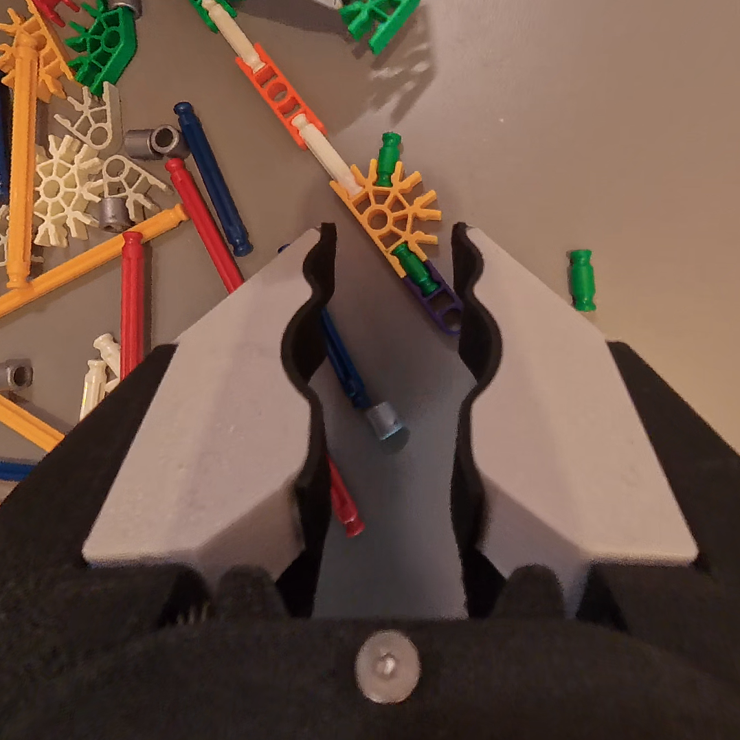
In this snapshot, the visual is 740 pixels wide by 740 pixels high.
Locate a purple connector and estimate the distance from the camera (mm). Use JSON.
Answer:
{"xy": [438, 299], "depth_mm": 165}

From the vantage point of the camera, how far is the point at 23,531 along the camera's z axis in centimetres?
7.0

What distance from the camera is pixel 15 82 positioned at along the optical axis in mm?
177

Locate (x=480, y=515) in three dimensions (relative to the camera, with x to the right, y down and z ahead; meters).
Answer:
(0.015, 0.018, 0.076)

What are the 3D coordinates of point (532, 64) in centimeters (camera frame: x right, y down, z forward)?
(5.1, -9.4, 15.5)

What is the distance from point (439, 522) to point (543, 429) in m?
0.097

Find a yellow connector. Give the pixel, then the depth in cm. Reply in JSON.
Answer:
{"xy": [384, 209], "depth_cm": 16.1}

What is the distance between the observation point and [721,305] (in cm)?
15.0

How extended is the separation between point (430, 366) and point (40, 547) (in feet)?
0.380

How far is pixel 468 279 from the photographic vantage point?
0.393 feet

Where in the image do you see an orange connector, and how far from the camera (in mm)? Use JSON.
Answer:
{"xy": [277, 88], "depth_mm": 169}

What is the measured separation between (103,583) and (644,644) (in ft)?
0.180

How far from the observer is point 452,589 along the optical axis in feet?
0.558

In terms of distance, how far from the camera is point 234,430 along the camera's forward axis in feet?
0.263

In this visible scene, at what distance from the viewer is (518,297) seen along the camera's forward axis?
102 mm

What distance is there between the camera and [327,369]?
6.87 inches

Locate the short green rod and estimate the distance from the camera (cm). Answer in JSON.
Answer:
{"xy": [582, 279], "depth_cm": 15.1}
